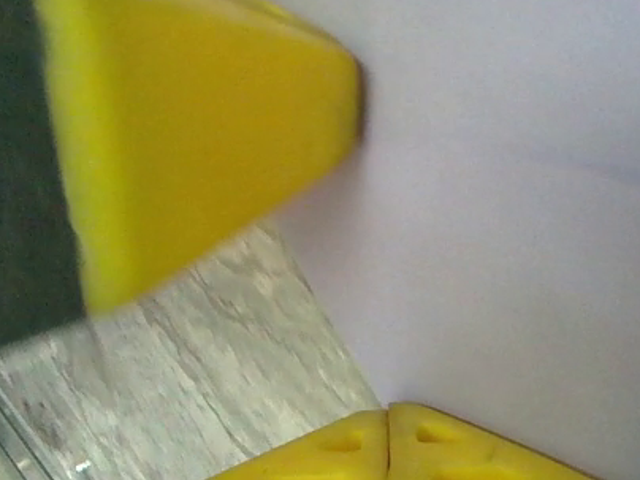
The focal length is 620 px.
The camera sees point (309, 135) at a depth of 77 mm.
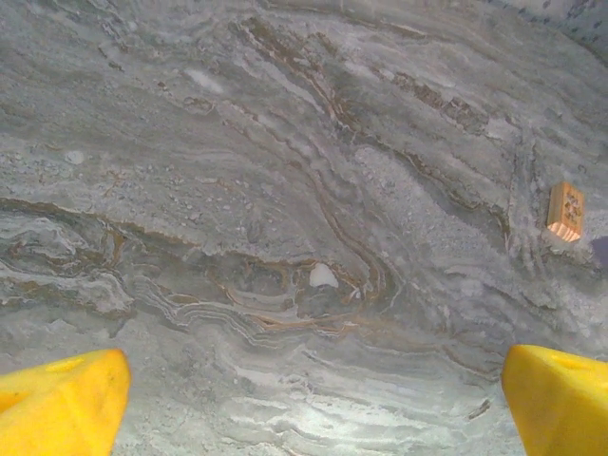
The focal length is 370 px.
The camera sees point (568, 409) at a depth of 71 mm.
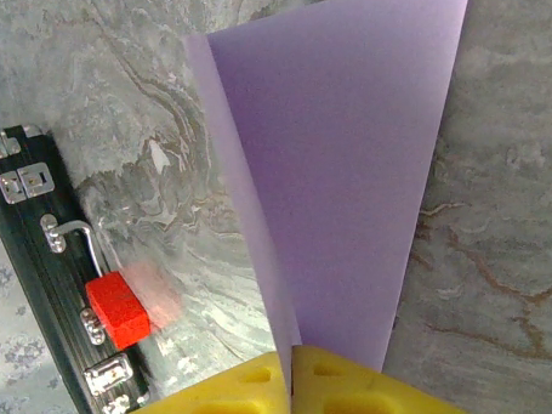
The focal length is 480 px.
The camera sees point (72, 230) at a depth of 444 mm.
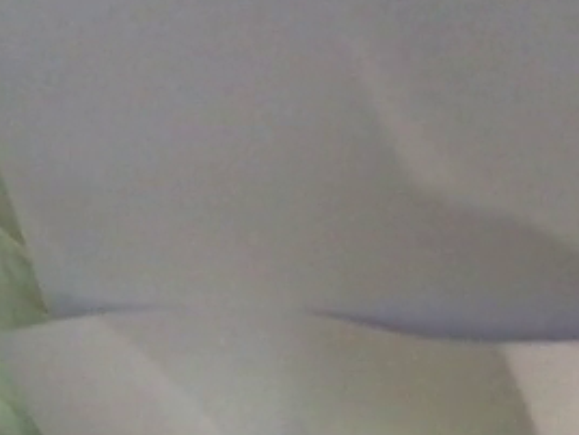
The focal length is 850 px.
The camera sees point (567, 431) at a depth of 65 mm.
